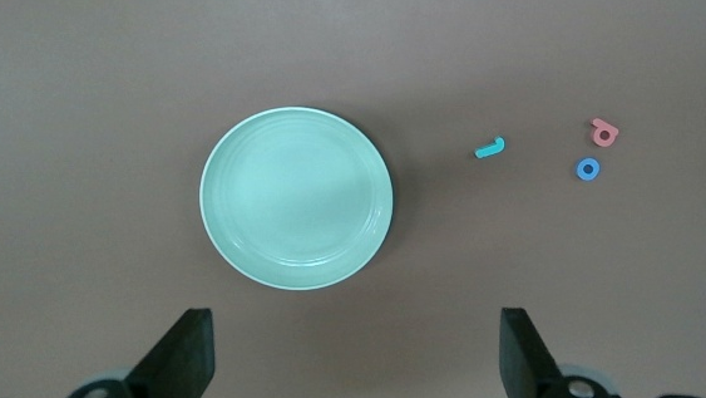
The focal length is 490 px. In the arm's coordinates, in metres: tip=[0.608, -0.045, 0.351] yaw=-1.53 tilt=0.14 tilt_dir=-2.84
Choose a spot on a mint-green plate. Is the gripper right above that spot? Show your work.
Mint-green plate: at (297, 191)
Where the gripper would land: (366, 119)
Offset right in the image ≈ -0.075 m
Offset up in the image ≈ -0.075 m
Image right, in the arm's axes = (cos(yaw), sin(yaw)) = (cos(-1.53), sin(-1.53)) = (0.041, -0.999)
Image up, in the arm's axes = (-sin(yaw), cos(yaw)) = (0.999, 0.041)
Move = offset right · image right + offset up · image up = -0.075 · (0.041, -0.999) + (-0.075) · (0.999, 0.041) = (-0.078, 0.072) m
Target = tip + move = (0.608, -0.045) + (-0.078, 0.072) = (0.530, 0.027) m
Distance to move = √((-0.078)² + 0.072²) = 0.106 m
Lined up (within 0.02 m)? 0.106 ≥ 0.02, so no
